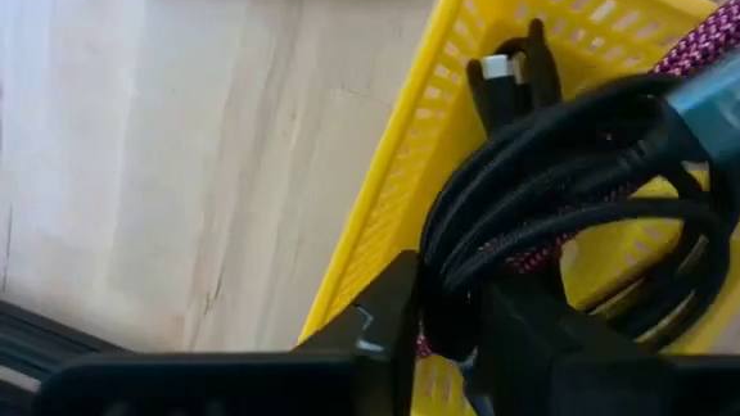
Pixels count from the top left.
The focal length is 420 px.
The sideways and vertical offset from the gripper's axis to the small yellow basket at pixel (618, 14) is 5 cm right and 7 cm up.
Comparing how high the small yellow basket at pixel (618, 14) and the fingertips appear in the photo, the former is higher.
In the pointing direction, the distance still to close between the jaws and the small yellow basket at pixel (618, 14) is 4 cm.
